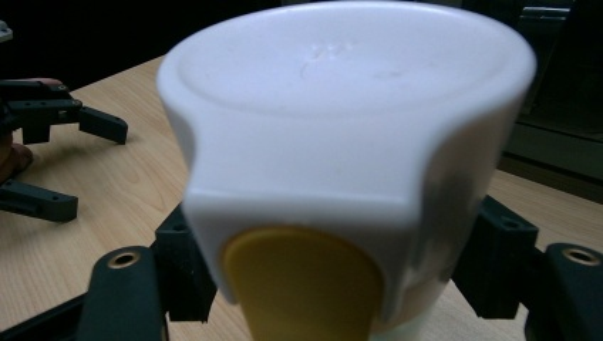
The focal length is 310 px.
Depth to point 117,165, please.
about 0.256 m
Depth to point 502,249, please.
about 0.068 m
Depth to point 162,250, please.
about 0.069 m
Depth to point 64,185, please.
about 0.243 m
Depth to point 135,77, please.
about 0.405 m
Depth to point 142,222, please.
about 0.203 m
